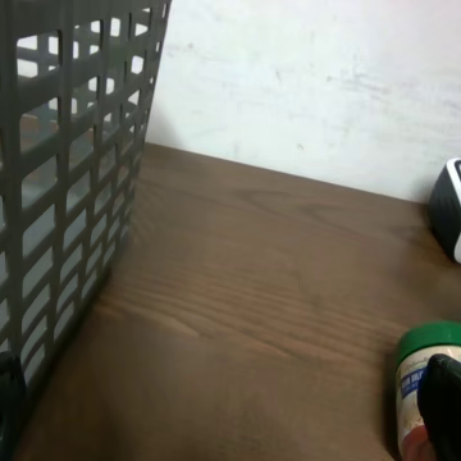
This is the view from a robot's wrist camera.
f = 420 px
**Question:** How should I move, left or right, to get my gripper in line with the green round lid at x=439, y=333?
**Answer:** Right, I think.

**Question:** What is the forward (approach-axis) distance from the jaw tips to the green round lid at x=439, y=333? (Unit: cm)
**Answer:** 15.0 cm along the approach axis.

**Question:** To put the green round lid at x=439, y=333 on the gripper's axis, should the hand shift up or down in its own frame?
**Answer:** Move the gripper down.

